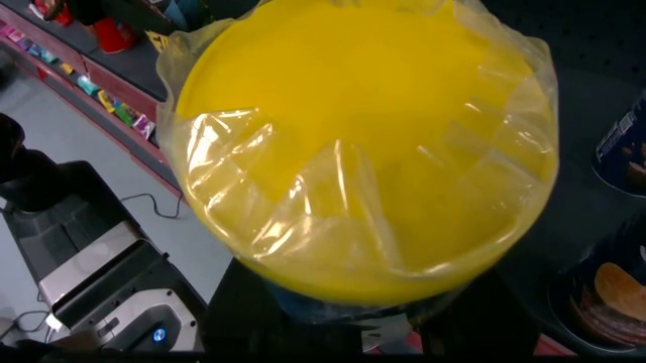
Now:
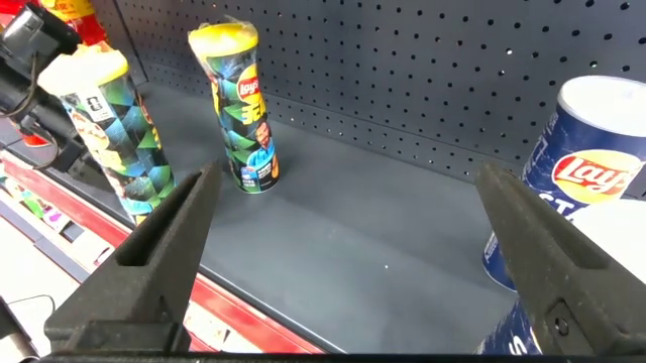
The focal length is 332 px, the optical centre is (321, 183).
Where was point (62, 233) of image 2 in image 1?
[149, 139]
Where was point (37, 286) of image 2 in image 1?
[139, 187]
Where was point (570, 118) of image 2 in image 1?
out of view
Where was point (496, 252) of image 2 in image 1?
[614, 150]
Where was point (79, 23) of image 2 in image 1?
out of view
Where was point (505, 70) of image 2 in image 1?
out of view
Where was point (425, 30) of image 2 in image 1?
out of view
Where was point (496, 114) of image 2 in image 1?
out of view
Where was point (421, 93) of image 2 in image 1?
out of view
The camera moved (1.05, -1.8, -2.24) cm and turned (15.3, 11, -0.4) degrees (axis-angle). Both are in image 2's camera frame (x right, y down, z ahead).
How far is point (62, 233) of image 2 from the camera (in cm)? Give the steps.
Match in image 1: (149, 139)
Lens distortion: small
Corrected for the turn = (149, 139) rotated by (-15.3, -11, 0.4) degrees = (58, 227)
Shift in y = 227 − 233 = -6 px, too small to triangulate
Estimated depth ≈ 96.1 cm
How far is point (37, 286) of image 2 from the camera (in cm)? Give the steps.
Match in image 1: (139, 187)
Lens distortion: small
Corrected for the turn = (139, 187) rotated by (-15.3, -11, 0.4) degrees = (34, 284)
Shift in x = 34 − 37 = -3 px, too small to triangulate
Estimated depth ≈ 136.2 cm
